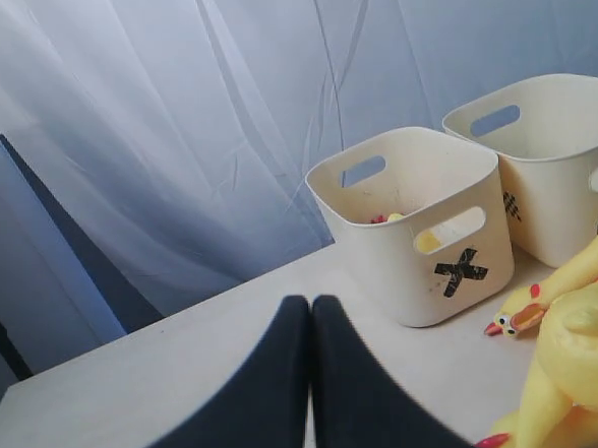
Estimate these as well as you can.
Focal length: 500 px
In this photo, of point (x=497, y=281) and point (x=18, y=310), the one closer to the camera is point (x=497, y=281).
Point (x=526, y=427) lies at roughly thirty-four centimetres from the camera.
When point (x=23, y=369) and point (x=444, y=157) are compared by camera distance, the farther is point (x=23, y=369).
